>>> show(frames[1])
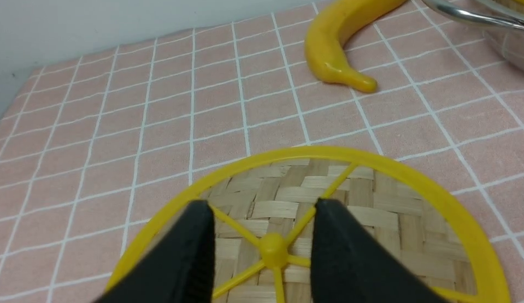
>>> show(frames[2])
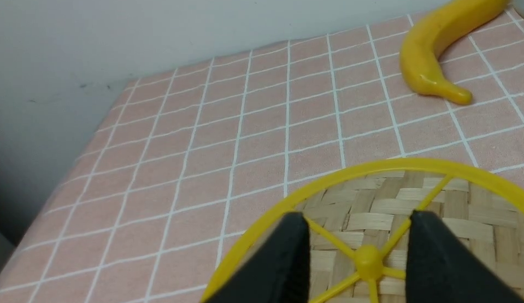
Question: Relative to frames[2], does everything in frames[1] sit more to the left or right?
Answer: left

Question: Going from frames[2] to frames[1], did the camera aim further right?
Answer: yes

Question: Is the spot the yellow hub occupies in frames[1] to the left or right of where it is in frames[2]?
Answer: left

